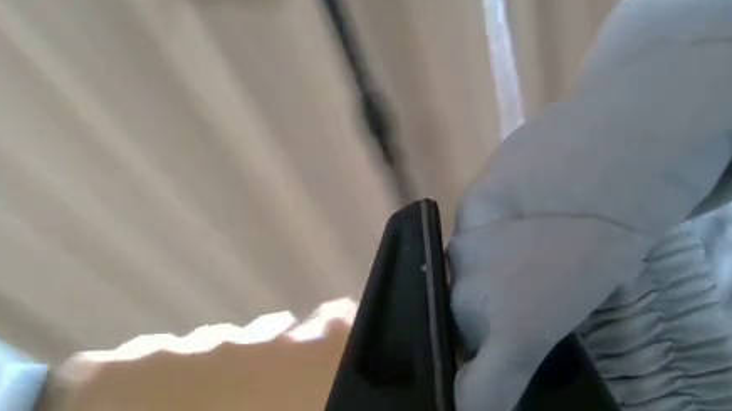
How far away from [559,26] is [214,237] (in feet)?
2.57

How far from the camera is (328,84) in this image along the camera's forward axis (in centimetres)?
87.3

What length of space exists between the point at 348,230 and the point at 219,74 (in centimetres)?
42.1

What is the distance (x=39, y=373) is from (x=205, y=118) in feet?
3.79

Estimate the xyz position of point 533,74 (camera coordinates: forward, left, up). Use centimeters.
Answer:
(80.8, -24.6, 19.1)

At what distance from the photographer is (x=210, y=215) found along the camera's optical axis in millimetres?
1129

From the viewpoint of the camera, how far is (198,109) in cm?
94.3

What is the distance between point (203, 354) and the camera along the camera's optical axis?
157.0cm

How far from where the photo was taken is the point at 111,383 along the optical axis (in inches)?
64.23

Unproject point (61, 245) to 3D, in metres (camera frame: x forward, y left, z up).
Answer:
(1.217, 0.644, -0.088)

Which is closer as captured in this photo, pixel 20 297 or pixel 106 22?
pixel 106 22

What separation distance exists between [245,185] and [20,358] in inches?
39.97

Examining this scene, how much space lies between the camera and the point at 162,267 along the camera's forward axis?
1.27 metres

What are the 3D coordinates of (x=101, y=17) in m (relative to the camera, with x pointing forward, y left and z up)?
(0.820, 0.367, 0.262)

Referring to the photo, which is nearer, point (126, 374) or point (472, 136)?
point (472, 136)

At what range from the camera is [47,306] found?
1.42 metres

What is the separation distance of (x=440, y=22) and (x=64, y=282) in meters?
1.06

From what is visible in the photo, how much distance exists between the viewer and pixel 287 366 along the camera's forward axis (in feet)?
4.75

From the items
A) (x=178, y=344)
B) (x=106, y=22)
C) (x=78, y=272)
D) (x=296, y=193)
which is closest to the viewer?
(x=106, y=22)

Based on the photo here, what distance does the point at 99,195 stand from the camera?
109.0 cm

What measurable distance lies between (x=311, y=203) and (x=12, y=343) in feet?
3.42

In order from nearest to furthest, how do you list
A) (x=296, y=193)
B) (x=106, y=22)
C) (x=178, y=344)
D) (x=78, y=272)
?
(x=106, y=22) < (x=296, y=193) < (x=78, y=272) < (x=178, y=344)
